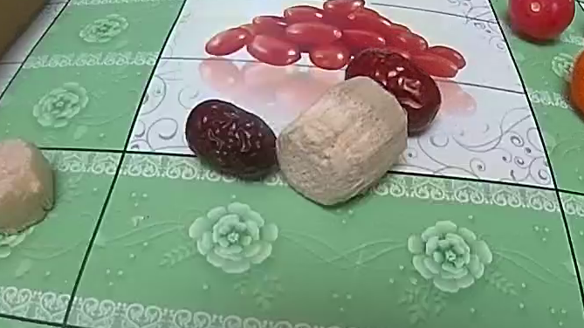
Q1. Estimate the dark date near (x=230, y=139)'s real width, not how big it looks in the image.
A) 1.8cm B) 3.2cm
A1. A

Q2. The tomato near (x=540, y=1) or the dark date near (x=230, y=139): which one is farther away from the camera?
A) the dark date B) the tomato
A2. B

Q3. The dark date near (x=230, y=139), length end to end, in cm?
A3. 2.8cm

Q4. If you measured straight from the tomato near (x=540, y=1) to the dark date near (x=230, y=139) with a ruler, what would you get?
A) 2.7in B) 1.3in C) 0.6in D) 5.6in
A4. D

